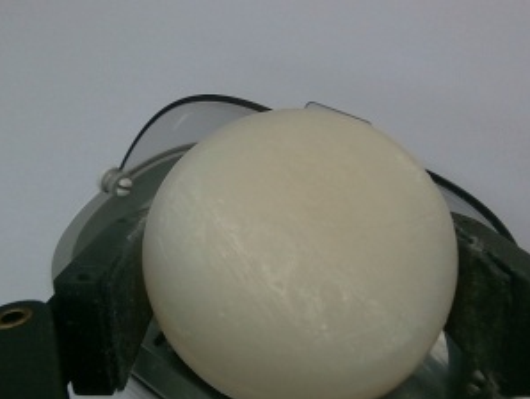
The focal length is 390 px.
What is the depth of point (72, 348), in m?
0.067
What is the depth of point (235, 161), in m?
0.079
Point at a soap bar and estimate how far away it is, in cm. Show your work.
Pixel: (299, 255)
Endpoints: (190, 151), (410, 371)
Span in pixels = √((410 − 190)² + (371 − 151)²) = 311 px
Physical span ≈ 6.0 cm
Distance from the camera = focal length × physical span ÷ span in pixels = 390 × 6.0 ÷ 311 = 7.5 cm
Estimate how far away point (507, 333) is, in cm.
6.8
